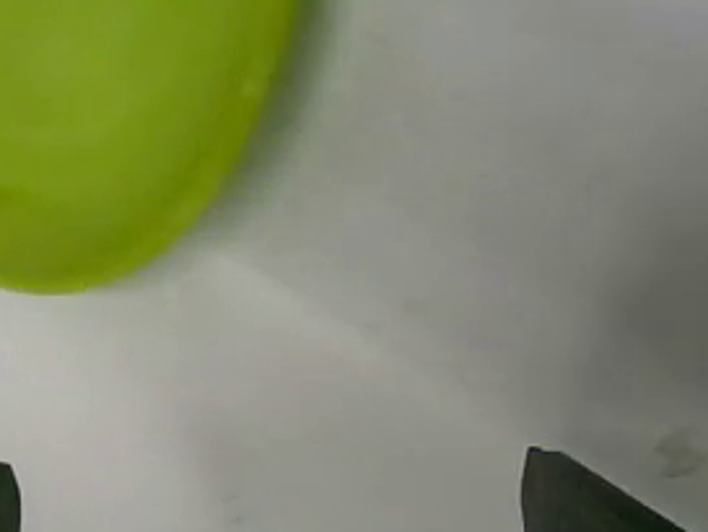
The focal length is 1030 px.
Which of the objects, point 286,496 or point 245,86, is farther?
point 286,496

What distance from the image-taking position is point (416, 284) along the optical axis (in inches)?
6.56

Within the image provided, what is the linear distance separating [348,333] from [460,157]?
38mm

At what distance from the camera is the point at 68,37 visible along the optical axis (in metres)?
0.19

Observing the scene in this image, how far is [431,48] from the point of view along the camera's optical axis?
0.15m

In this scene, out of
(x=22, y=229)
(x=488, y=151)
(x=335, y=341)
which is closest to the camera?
(x=488, y=151)

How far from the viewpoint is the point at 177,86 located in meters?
0.18

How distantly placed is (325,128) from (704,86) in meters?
0.06

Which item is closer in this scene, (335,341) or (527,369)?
(527,369)

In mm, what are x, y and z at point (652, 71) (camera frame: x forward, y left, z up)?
(138, -39, 25)

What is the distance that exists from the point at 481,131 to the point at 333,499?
2.95 inches

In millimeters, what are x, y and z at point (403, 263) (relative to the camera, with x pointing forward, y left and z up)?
(167, -8, 0)

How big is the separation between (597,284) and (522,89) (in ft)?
0.10

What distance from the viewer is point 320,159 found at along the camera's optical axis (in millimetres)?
172

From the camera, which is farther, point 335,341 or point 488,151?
point 335,341

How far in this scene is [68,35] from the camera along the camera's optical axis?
0.631ft

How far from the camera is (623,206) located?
14.4 centimetres

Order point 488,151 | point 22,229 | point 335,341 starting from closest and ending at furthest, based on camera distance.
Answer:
point 488,151
point 335,341
point 22,229

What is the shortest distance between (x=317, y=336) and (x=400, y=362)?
0.02 m

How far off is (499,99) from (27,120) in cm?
10.2

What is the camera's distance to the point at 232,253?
0.615ft

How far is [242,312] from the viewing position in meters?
0.19

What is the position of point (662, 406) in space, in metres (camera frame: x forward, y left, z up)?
(0.147, -0.044, -0.020)
